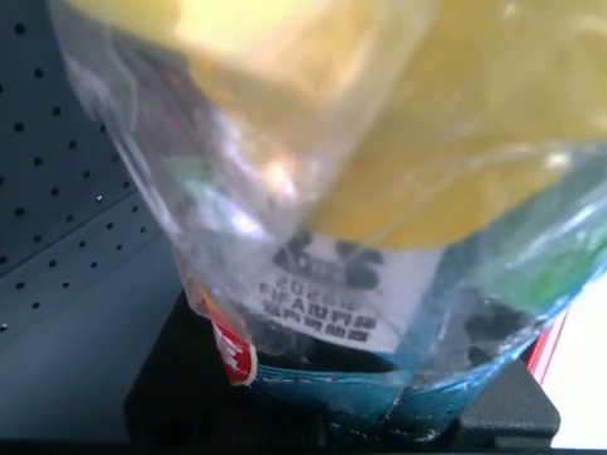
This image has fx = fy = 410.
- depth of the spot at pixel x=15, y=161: 24.2 centimetres
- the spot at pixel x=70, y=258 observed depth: 30.1 centimetres
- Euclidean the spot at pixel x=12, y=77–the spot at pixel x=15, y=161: 4.9 centimetres
